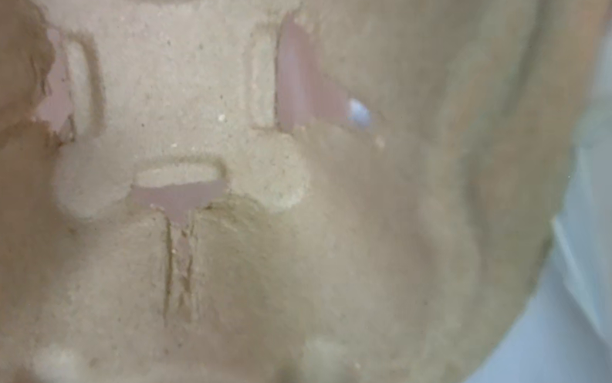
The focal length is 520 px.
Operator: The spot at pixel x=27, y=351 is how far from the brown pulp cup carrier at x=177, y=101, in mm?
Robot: 57 mm
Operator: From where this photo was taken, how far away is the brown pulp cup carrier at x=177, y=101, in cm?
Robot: 11.2 cm
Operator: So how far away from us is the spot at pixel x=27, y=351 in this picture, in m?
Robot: 0.088 m
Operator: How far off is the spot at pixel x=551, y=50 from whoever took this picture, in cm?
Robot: 7.2 cm
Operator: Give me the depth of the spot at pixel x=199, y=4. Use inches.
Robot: 4.0 in
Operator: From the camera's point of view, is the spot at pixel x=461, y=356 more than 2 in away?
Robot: yep
